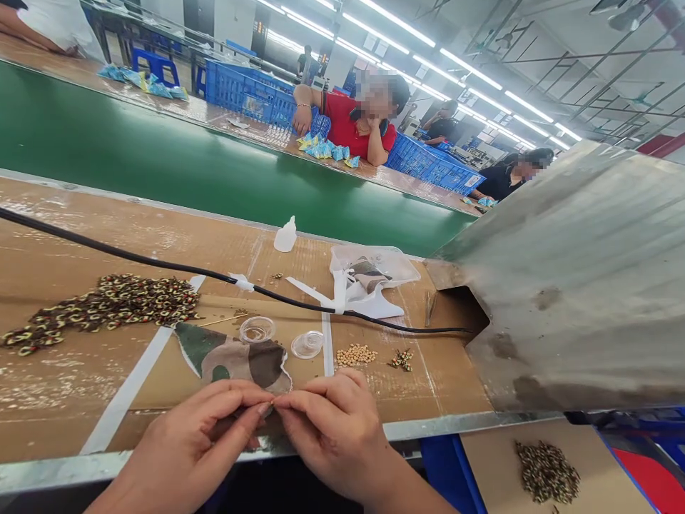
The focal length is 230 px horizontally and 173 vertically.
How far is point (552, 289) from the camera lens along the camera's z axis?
12.31 inches

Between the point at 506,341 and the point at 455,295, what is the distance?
6.92 inches

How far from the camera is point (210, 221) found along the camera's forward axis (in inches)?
16.50

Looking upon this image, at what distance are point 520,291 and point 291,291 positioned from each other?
36.7cm

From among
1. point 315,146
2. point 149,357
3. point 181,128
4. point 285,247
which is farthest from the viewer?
point 315,146

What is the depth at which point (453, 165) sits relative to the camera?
1376 mm

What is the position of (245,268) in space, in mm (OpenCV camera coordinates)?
(-156, 25, 374)

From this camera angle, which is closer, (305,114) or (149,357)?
(149,357)

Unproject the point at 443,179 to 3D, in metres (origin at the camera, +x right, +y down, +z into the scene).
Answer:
(0.657, -0.667, 1.443)

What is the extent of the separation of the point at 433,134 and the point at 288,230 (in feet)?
12.492

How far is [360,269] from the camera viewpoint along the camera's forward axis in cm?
39.5

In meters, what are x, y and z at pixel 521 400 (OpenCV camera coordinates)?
(0.253, 0.269, 0.309)

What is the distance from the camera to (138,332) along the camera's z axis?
26.0 centimetres

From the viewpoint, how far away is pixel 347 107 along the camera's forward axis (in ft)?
3.636

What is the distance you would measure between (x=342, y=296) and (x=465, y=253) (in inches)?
12.16

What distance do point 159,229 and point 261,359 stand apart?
309mm

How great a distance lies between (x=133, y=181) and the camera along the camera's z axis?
0.816 meters

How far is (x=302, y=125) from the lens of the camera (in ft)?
3.251

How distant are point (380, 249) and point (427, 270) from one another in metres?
0.172

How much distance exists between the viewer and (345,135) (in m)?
1.154

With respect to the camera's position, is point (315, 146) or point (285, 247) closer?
point (285, 247)

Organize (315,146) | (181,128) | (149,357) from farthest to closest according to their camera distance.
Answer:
1. (315,146)
2. (181,128)
3. (149,357)

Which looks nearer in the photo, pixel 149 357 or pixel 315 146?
pixel 149 357
